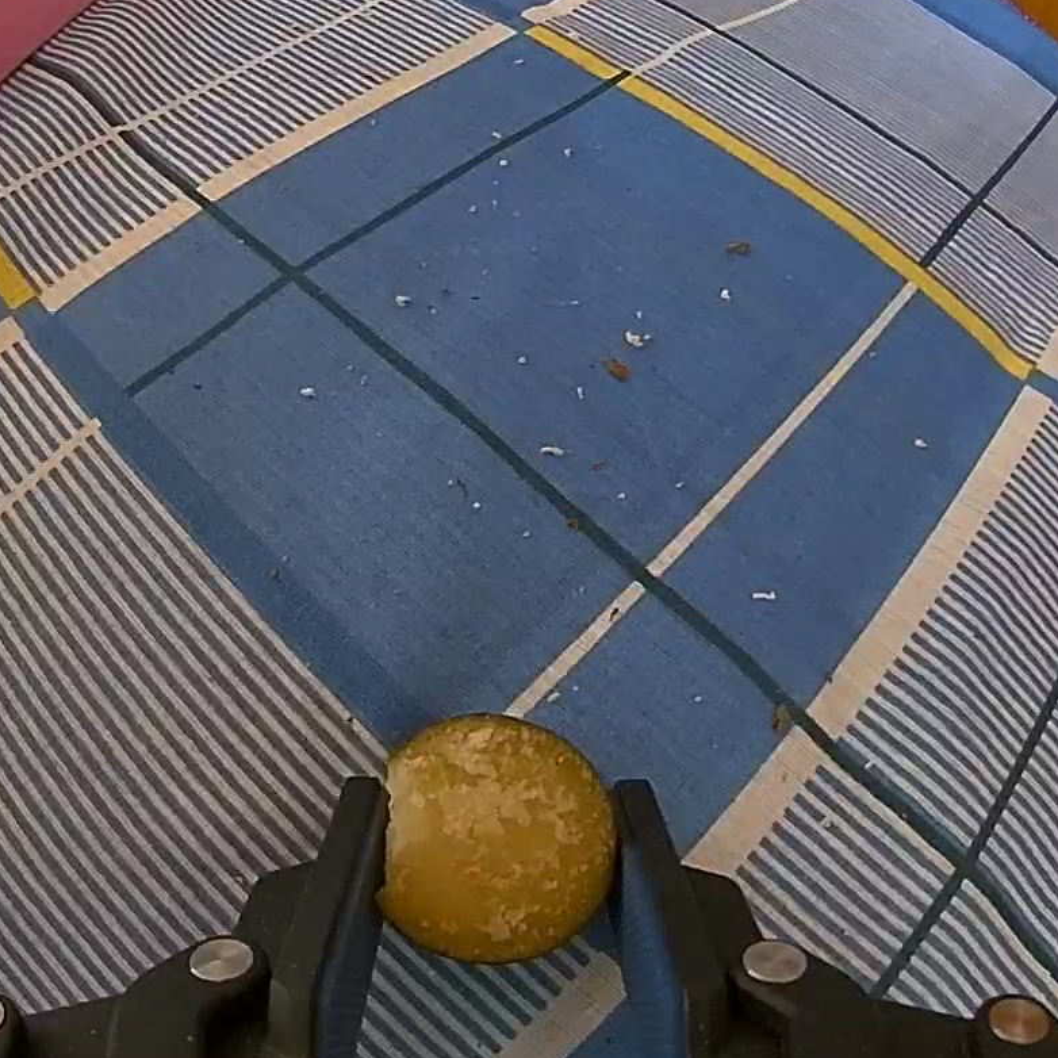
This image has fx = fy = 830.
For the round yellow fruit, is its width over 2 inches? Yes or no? No
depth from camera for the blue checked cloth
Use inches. About 6.7 inches
